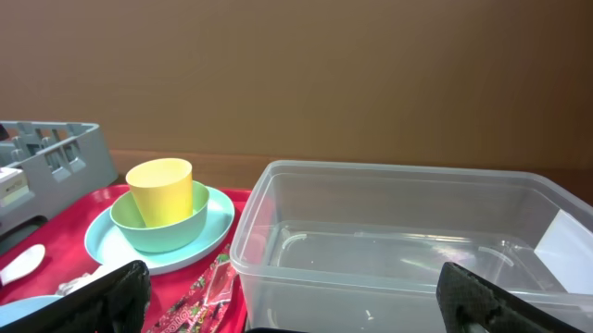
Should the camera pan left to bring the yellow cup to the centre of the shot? Yes.
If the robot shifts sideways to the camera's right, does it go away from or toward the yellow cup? Away from.
